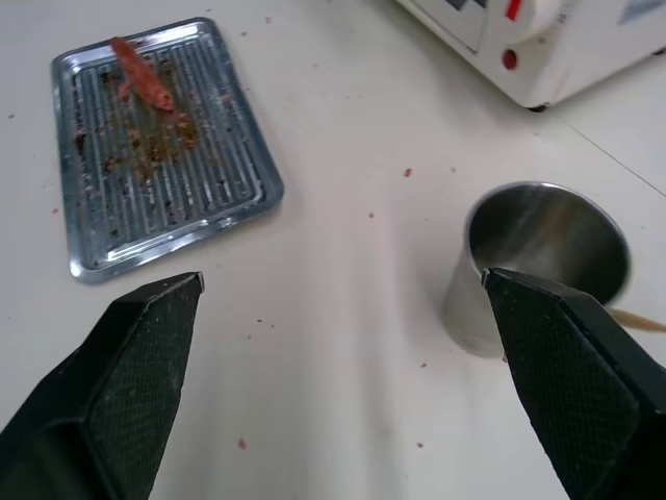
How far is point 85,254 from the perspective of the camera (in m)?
0.268

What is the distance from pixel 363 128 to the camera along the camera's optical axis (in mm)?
319

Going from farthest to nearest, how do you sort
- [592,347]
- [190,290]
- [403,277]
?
[403,277]
[190,290]
[592,347]

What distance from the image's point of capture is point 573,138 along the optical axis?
302 millimetres

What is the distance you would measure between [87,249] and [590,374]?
28.7 cm

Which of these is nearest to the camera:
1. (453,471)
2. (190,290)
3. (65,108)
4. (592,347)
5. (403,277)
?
(592,347)

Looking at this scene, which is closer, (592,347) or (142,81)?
(592,347)

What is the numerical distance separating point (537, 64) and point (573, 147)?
0.074 m

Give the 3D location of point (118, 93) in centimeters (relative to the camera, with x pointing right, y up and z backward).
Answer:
(-17.2, 12.9, -33.9)

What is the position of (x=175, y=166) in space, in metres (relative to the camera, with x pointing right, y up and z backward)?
(-0.111, 0.061, -0.302)

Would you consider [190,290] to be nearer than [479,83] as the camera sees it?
Yes

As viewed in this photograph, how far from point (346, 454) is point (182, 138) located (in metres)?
0.248

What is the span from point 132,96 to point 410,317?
28.3 centimetres

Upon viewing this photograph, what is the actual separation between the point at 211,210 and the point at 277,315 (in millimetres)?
89

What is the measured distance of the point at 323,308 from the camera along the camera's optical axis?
250 millimetres

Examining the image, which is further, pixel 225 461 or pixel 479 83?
pixel 479 83

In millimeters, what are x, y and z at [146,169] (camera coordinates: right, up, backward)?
(-131, 58, -299)

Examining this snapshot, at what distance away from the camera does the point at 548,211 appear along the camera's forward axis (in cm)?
19.2

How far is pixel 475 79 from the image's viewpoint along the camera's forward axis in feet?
1.112

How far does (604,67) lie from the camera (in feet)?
0.920

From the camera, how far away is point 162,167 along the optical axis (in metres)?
0.302

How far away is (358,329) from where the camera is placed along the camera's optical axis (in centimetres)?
24.2

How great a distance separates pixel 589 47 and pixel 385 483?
0.928ft
